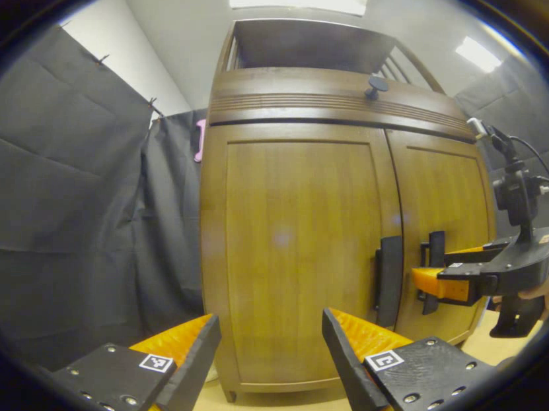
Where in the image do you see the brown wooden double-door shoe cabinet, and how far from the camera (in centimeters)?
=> (304, 244), 24.1 centimeters
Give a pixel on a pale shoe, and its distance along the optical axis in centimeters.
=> This photo doesn't show any pale shoe.
